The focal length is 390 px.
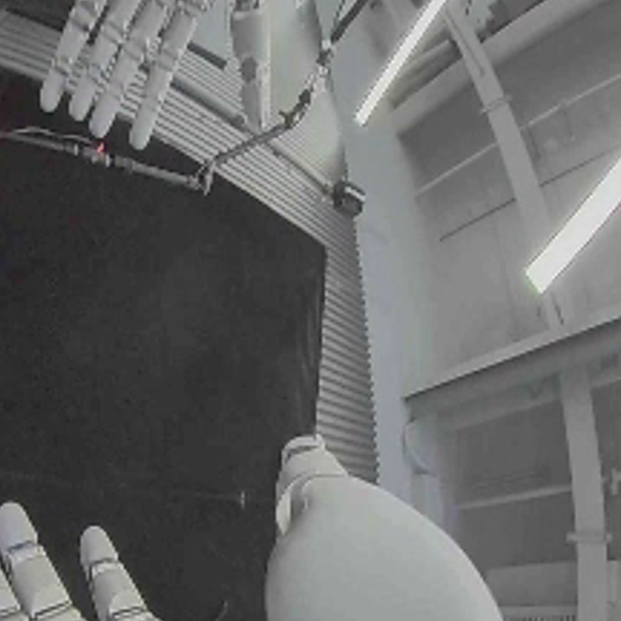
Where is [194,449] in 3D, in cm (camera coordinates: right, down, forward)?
(-32.4, 30.9, 101.5)

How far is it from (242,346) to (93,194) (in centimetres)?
58.6

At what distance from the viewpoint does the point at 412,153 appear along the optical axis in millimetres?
3314

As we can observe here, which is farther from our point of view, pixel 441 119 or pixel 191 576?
pixel 441 119

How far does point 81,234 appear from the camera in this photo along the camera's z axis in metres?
0.890

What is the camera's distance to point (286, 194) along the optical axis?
1791 mm

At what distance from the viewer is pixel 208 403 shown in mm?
1086

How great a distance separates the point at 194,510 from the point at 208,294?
52.2 cm

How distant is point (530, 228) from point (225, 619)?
222.4 cm

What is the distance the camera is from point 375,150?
288.5cm

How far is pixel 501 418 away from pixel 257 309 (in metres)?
1.603

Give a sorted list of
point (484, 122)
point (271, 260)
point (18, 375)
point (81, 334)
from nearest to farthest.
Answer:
point (18, 375)
point (81, 334)
point (271, 260)
point (484, 122)

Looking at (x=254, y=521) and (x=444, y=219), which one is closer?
(x=254, y=521)

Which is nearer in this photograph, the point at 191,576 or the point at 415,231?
the point at 191,576

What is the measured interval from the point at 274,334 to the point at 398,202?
1.862 metres

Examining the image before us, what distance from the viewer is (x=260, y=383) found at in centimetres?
126.0

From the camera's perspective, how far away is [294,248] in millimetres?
1511

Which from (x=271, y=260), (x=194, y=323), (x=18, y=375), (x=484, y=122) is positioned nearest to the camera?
(x=18, y=375)

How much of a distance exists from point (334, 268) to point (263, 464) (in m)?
0.995

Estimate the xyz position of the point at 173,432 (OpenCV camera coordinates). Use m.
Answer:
(-0.369, 0.260, 0.979)

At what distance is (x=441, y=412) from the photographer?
2.309m

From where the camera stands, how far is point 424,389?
2.271 metres

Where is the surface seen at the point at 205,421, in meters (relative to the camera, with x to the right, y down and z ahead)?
(-0.301, 0.252, 1.065)
